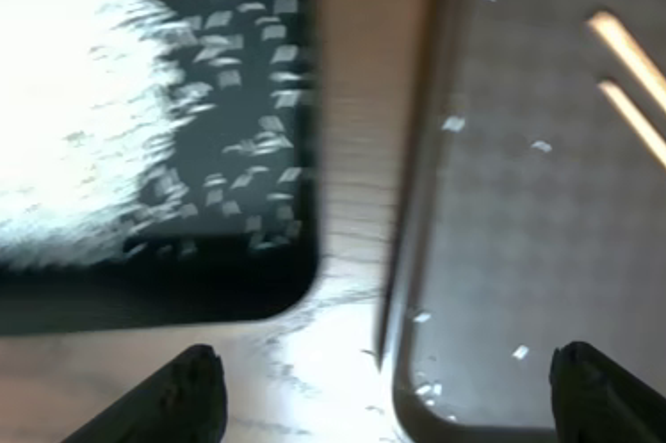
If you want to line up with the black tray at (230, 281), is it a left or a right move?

Left.

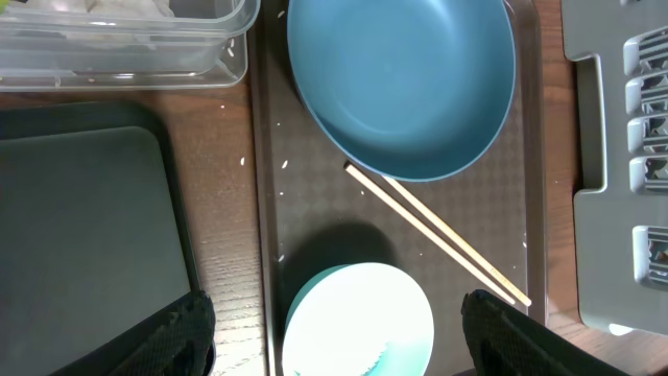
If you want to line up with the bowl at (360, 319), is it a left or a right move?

Right.

